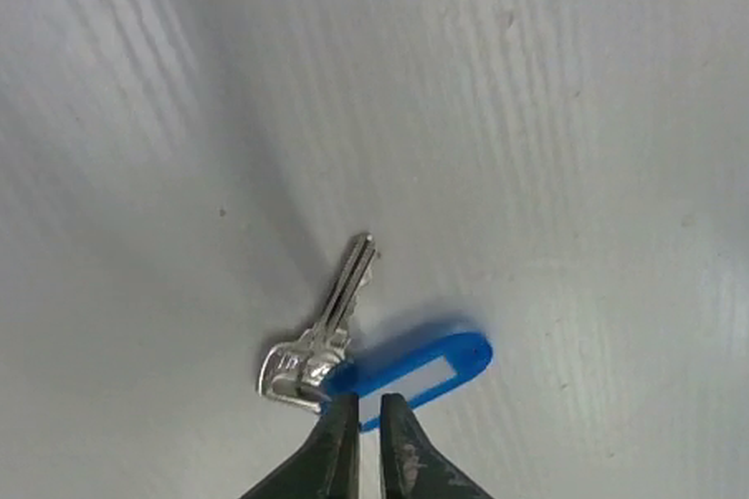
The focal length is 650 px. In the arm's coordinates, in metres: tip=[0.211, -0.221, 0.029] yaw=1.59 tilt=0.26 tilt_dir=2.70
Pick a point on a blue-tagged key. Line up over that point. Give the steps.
Blue-tagged key: at (427, 370)
Where the gripper would land: (358, 353)
Offset right in the image: about 0.018 m
Offset up in the image: about -0.007 m
Image right, in the arm's axes = (cos(yaw), sin(yaw)) = (cos(1.59), sin(1.59)) = (-0.019, 1.000)
Image up, in the arm's axes = (-sin(yaw), cos(yaw)) = (-1.000, -0.019)
Move = offset right * image right + offset up * image up = 0.018 * (-0.019, 1.000) + (-0.007) * (-1.000, -0.019) = (0.007, 0.018) m
Goal = tip + move = (0.211, -0.221) + (0.007, 0.018) = (0.218, -0.203) m
Length of the move = sqrt(0.007^2 + 0.018^2) = 0.019 m
Lined up already (within 0.02 m)? 0.019 < 0.02, so yes
